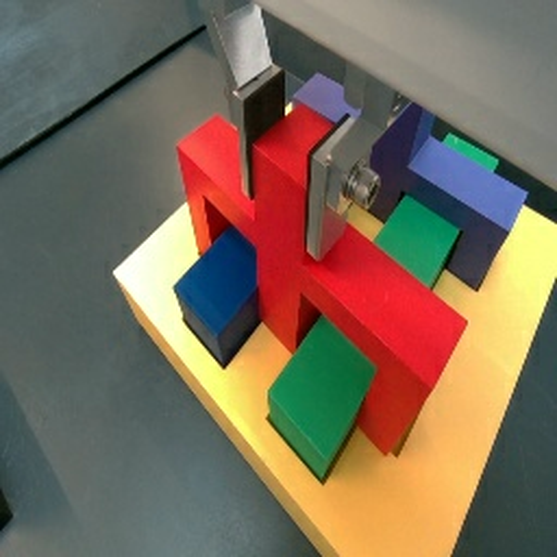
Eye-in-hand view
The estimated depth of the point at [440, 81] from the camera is 65 millimetres.
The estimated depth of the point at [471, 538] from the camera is 207 millimetres.
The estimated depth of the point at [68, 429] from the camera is 242 millimetres.
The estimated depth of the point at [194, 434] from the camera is 239 millimetres.
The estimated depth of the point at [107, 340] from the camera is 273 millimetres.
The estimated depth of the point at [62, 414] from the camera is 247 millimetres.
